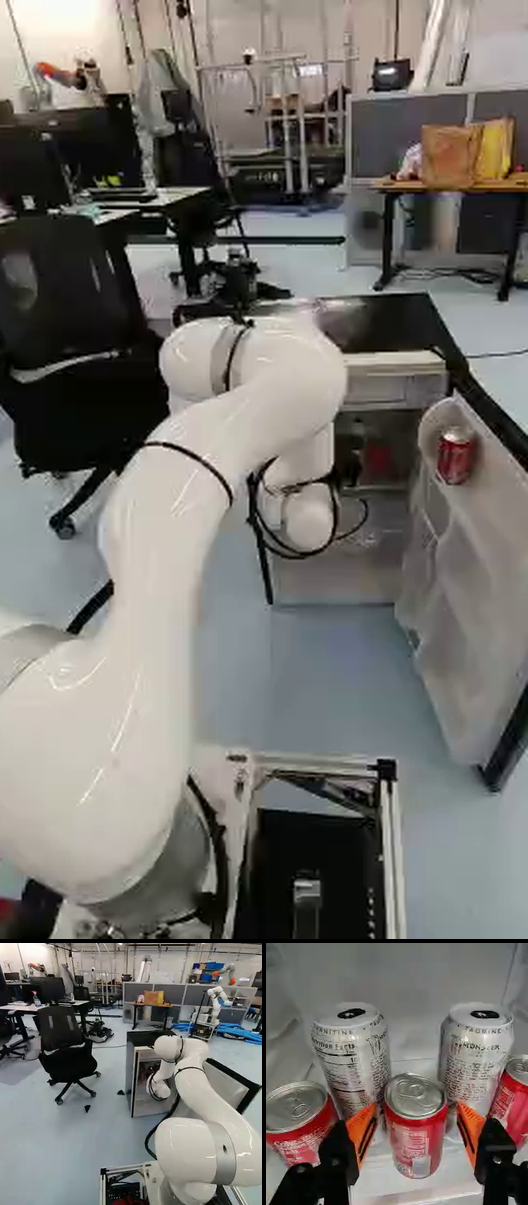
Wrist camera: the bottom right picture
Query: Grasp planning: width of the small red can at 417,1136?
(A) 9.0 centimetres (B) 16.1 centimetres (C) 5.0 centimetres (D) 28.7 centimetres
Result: (C) 5.0 centimetres
